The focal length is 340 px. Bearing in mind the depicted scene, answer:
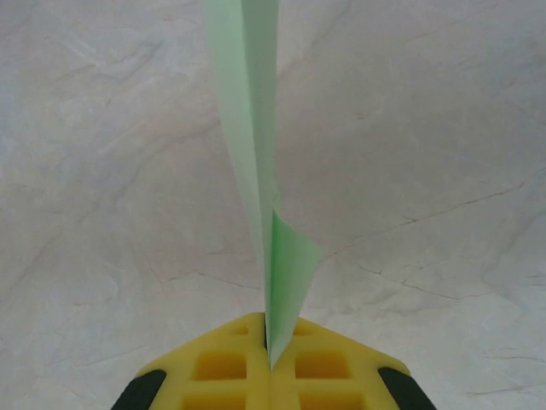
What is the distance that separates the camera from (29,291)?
13.62 inches

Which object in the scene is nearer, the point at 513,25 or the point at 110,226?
the point at 513,25

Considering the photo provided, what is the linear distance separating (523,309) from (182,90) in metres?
0.305

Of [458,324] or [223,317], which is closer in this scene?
[458,324]

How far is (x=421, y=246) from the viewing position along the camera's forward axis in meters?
0.205

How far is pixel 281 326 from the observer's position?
8.0 centimetres

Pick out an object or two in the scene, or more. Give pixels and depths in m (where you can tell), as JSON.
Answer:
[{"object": "green paper sheet", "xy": [247, 128]}, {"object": "table", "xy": [426, 154], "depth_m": 0.214}]

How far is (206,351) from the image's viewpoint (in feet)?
0.228

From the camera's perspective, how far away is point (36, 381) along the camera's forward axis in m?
0.316

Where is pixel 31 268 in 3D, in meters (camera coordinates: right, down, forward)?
(-0.253, 0.066, 0.353)

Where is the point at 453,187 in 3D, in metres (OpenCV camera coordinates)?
(0.114, -0.011, 0.204)

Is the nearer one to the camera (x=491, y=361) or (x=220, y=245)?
(x=491, y=361)

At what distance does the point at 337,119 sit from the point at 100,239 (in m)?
0.243

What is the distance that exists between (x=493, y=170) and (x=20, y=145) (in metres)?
0.490

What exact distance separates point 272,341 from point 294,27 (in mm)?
270

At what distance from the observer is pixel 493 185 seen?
195 millimetres

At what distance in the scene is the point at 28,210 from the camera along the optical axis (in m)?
0.375

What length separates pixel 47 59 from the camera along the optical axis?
42.3 centimetres
